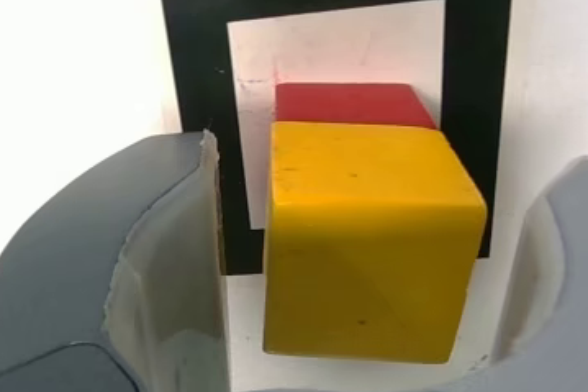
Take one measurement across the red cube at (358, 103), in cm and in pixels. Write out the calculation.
True size ≈ 4.0 cm
Edge pixels: (276, 99), (427, 107)
Size in the image = √((427 − 276)² + (107 − 99)²) = 151 px
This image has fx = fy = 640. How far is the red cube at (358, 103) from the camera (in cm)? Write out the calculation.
Distance = focal length × true size / size in the image = 640 × 4.0 / 151 = 17.0 cm
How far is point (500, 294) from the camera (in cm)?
22.3
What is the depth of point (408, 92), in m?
0.183
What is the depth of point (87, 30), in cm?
19.0
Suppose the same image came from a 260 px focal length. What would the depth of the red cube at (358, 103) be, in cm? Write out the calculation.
Distance = focal length × true size / size in the image = 260 × 4.0 / 151 = 6.9 cm
